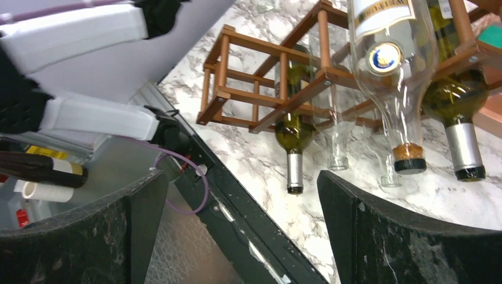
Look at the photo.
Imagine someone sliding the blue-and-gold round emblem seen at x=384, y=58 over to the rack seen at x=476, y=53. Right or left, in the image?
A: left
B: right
B: right
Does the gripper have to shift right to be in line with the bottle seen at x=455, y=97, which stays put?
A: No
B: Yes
B: Yes
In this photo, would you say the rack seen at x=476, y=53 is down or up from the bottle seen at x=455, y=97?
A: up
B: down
A: up
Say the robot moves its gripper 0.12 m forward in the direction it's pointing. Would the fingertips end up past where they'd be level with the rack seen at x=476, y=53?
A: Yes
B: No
B: No
